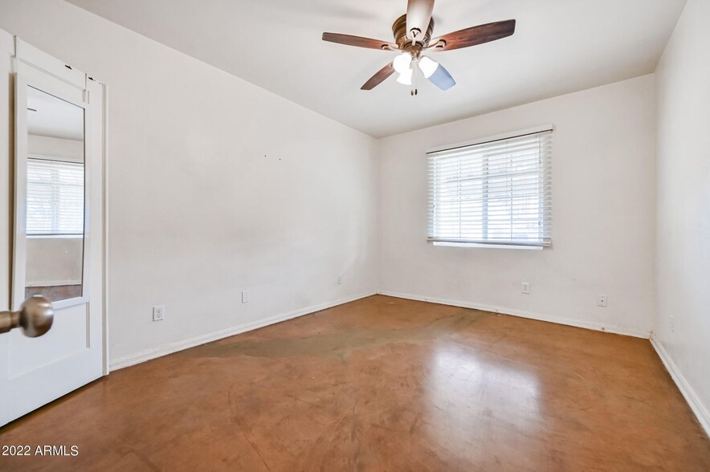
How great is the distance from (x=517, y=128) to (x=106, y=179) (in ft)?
13.3

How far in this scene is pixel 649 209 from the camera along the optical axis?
2.83 metres

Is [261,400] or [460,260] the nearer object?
[261,400]

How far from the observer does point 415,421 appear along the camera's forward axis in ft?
5.24

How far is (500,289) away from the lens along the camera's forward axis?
12.1 ft

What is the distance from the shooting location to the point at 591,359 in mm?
2365

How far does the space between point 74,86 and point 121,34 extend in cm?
61

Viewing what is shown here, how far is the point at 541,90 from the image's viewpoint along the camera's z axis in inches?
124

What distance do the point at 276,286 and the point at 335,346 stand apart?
3.51 ft

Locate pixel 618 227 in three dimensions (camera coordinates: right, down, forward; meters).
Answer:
(2.62, -0.08, 2.98)

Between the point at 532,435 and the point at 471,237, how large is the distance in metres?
2.65

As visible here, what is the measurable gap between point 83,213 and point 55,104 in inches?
26.5

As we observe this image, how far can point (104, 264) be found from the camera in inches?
81.7

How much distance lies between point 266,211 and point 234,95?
117cm

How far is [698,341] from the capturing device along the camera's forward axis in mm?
1708

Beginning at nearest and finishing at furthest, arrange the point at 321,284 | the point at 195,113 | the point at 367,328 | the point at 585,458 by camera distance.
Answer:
the point at 585,458 < the point at 195,113 < the point at 367,328 < the point at 321,284

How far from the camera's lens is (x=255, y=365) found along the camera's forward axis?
2.27 metres

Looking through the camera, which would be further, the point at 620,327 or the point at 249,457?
the point at 620,327

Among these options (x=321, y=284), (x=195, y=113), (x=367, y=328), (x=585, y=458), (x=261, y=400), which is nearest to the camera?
(x=585, y=458)

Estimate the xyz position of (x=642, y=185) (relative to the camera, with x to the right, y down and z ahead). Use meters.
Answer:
(2.75, -0.49, 2.86)

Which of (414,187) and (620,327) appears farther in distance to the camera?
(414,187)

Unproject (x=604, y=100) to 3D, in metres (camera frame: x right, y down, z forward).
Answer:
(2.53, -1.37, 3.03)

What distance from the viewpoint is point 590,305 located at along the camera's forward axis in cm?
312
